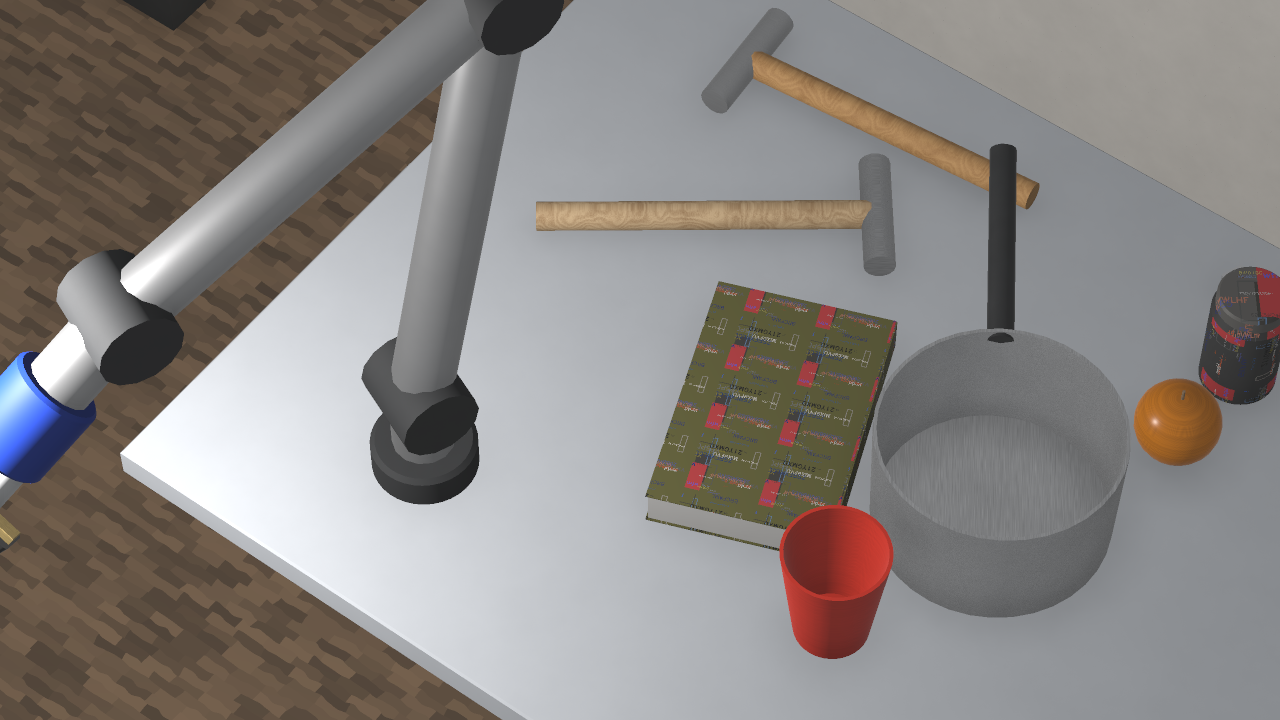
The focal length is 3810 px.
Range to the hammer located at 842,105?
About 3.26 metres.
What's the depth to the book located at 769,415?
About 3.06 metres.
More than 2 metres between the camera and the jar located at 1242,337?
Yes.
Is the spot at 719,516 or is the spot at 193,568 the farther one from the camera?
The spot at 193,568.
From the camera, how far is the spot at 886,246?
About 3.17 metres.
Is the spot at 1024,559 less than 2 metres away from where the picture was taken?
No.
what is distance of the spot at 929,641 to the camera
About 2.98 metres.
